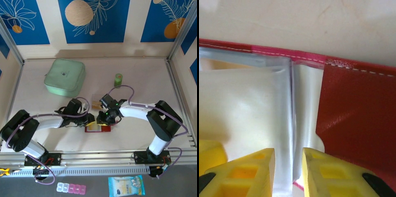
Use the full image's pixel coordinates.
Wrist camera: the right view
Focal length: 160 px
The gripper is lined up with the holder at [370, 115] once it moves 3.5 cm right and 3.5 cm up.
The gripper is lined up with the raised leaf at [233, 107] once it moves 2.9 cm left and 3.1 cm up.
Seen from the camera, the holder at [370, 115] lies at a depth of 6.9 cm.
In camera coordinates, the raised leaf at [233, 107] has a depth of 8.4 cm.
